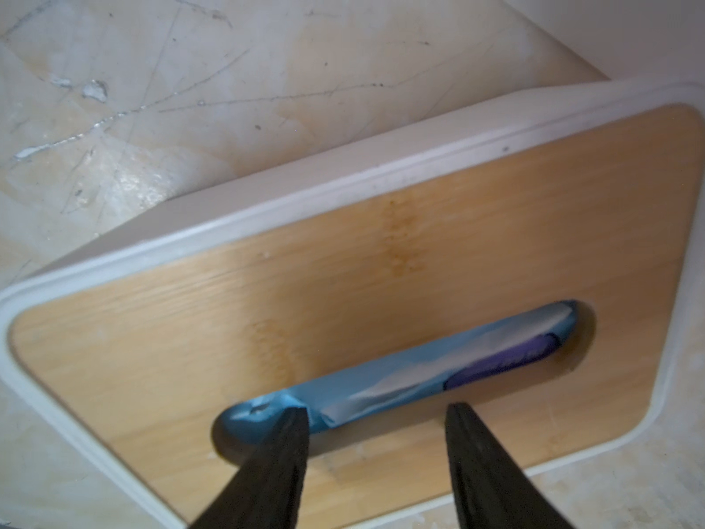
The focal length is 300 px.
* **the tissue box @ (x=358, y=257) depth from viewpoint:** 0.070 m
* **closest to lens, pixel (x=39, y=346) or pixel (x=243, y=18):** Pixel (x=39, y=346)
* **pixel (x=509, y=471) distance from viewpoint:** 0.065 m
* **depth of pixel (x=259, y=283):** 0.071 m
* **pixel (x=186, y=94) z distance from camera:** 0.105 m
